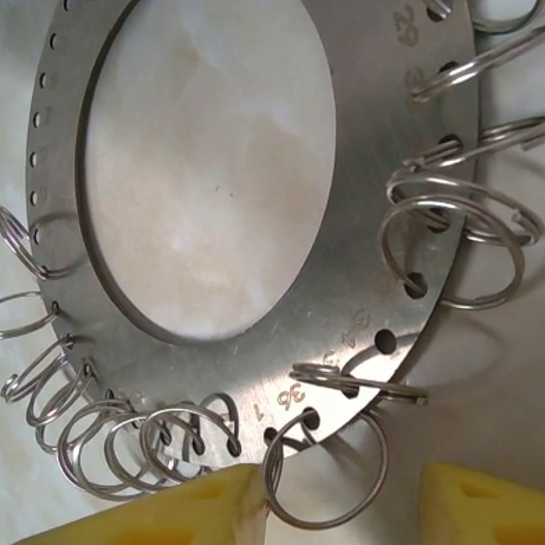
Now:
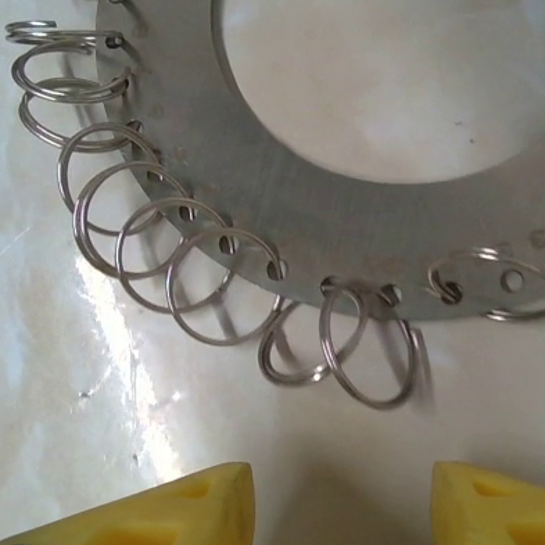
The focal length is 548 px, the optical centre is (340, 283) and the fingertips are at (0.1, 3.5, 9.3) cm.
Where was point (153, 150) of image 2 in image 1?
[126, 403]
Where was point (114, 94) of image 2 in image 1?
[85, 382]
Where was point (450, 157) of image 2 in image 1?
[230, 218]
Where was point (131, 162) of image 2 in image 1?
[118, 425]
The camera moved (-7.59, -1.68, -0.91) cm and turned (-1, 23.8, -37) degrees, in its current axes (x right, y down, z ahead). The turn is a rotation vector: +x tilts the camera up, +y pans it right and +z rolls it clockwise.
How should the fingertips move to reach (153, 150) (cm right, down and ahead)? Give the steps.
In image 1: (126, 403)
Lens distortion: small
Corrected for the turn = (126, 403) rotated by (1, -23.8, 37) degrees = (-234, 140)
Parallax in x = -234 - 153 = -387 px
Pixels from centre = -234 - 340 = -574 px
Depth = (focal length * move right - pixels from centre * move ahead) / parallax = (548 * (-7.59) - (-574) * (-0.91)) / (-387) = (-4159.32 - 522.34) / (-387) = -4681.66 / (-387) = 12.1 cm
Right of the camera = (x - centre x) * depth / focal length = (153 - 340) * 12.1 / 548 = -4.1 cm
Down from the camera = (y - centre y) * depth / focal length = (150 - 283) * 12.1 / 548 = -2.9 cm
From the fingertips = (right, down, depth) - fingertips = (-4.1, -2.9, 12.1) - (0.1, 3.5, 9.3) = (-4.2, -6.4, 2.8) cm
Between the fingers? no
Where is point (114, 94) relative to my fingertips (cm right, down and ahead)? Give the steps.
In image 1: (85, 382)
Lens distortion: small
Corrected for the turn = (85, 382) rotated by (1, -23.8, 37) degrees = (-277, 78)
Parallax in x = -277 - 114 = -391 px
Pixels from centre = -277 - 340 = -617 px
Depth = (focal length * move right - pixels from centre * move ahead) / parallax = (548 * (-7.59) - (-617) * (-0.91)) / (-391) = (-4159.32 - 561.47) / (-391) = -4720.79 / (-391) = 12.1 cm
Right of the camera = (x - centre x) * depth / focal length = (114 - 340) * 12.1 / 548 = -5.0 cm
Down from the camera = (y - centre y) * depth / focal length = (94 - 283) * 12.1 / 548 = -4.2 cm
From the fingertips = (right, down, depth) - fingertips = (-5.0, -4.2, 12.1) - (0.1, 3.5, 9.3) = (-5.1, -7.7, 2.8) cm
Between the fingers? no
